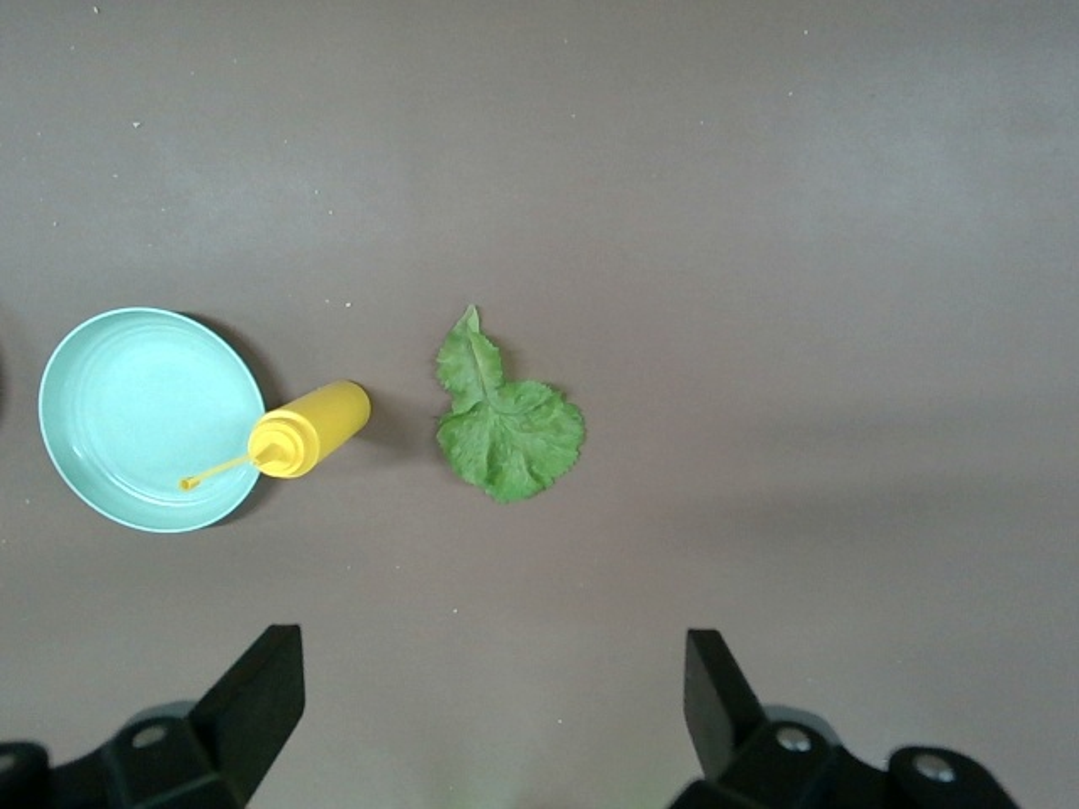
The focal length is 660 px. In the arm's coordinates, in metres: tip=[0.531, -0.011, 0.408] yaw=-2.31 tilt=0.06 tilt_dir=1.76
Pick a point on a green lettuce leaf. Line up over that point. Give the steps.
Green lettuce leaf: at (511, 437)
Spot straight below the gripper: (543, 400)
Gap right in the image: about -0.028 m
Gap up in the image: about -0.032 m
Image right, in the arm's axes = (cos(yaw), sin(yaw)) = (cos(-2.31), sin(-2.31)) = (-0.674, -0.739)
Image up, in the arm's axes = (-sin(yaw), cos(yaw)) = (0.739, -0.674)
Move = gap right * image right + gap up * image up = -0.028 * (-0.674, -0.739) + (-0.032) * (0.739, -0.674) = (-0.005, 0.042) m
Target = tip + move = (0.531, -0.011) + (-0.005, 0.042) = (0.526, 0.031) m
Distance to move = sqrt((-0.005)^2 + 0.042^2) = 0.042 m
Already lined up (within 0.02 m)? 0.042 >= 0.02, so no
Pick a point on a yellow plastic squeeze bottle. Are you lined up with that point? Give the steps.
Yellow plastic squeeze bottle: at (297, 433)
Spot straight below the gripper: (543, 400)
Gap right in the image: about -0.156 m
Gap up in the image: about 0.002 m
Image right, in the arm's axes = (cos(yaw), sin(yaw)) = (cos(-2.31), sin(-2.31)) = (-0.674, -0.739)
Image up, in the arm's axes = (-sin(yaw), cos(yaw)) = (0.739, -0.674)
Move = gap right * image right + gap up * image up = -0.156 * (-0.674, -0.739) + 0.002 * (0.739, -0.674) = (0.107, 0.114) m
Target = tip + move = (0.531, -0.011) + (0.107, 0.114) = (0.638, 0.103) m
Distance to move = sqrt(0.107^2 + 0.114^2) = 0.156 m
Lined up (within 0.02 m)? 0.156 >= 0.02, so no
